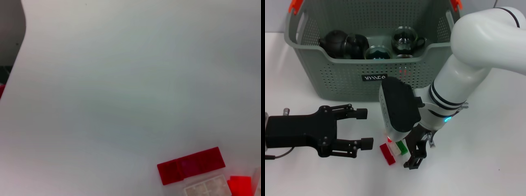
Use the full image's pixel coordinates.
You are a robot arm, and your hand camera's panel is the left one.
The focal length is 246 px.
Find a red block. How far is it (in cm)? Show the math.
Pixel: (191, 165)
Opposite edges: (160, 175), (222, 156)
Size in the image = √((222 − 160)² + (175 − 156)²) = 65 px
Real size ≈ 5.0 cm
Depth = focal length × real size / size in the image = 246 × 5.0 / 65 = 18.9 cm
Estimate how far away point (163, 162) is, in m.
0.19
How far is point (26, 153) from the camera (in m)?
0.20
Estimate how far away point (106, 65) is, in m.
0.22
